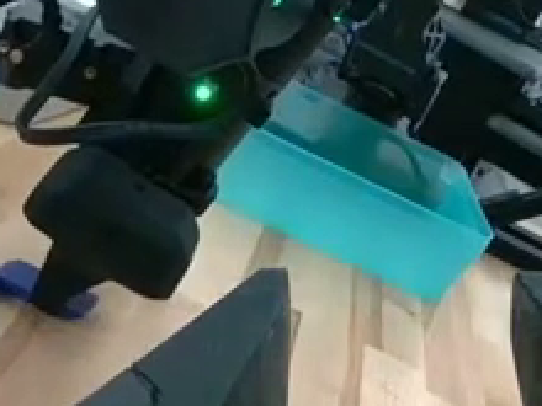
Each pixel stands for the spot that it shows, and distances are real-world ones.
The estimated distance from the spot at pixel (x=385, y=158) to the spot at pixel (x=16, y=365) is 436 mm.
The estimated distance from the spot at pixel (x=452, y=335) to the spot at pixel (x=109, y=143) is 305 mm.
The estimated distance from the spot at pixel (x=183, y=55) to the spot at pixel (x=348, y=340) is 244 mm.
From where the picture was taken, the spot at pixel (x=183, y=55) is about 261 mm away.
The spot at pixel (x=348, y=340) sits 457 mm from the camera.
